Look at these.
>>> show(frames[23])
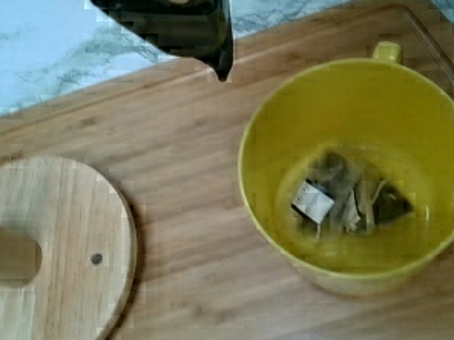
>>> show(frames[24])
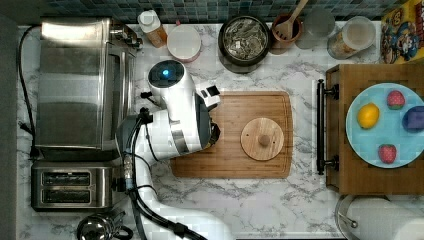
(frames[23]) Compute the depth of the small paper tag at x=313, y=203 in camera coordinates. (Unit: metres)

It's 0.263m away.

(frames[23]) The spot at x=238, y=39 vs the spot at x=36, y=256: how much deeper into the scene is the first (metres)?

The spot at x=238, y=39 sits 0.072m further back.

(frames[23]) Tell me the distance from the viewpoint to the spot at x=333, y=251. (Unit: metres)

0.272m from the camera.

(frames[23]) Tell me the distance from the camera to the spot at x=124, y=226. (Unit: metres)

Close to 0.292m.

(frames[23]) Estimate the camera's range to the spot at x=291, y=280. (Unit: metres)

Approximately 0.279m.

